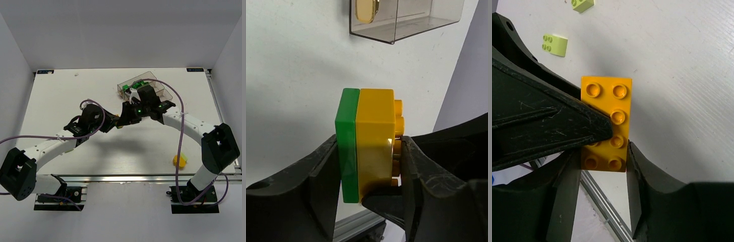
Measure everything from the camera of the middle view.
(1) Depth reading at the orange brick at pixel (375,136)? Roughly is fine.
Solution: 5 inches.
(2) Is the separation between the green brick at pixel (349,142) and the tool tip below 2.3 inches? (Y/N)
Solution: Y.
